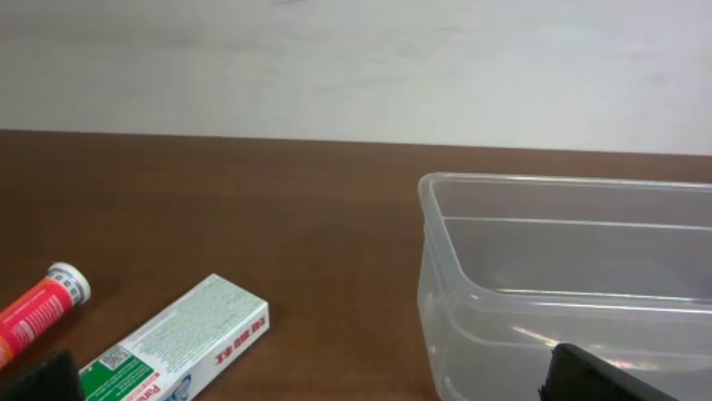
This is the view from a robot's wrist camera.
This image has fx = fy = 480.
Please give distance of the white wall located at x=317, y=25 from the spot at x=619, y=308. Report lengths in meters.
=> 0.454 m
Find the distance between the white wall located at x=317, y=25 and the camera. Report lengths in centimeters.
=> 56.7 cm
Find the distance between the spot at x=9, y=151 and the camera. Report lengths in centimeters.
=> 54.9 cm
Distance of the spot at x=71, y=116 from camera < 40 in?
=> yep
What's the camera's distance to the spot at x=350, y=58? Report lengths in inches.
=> 23.2 in
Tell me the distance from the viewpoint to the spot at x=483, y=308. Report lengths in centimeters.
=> 23.4 cm
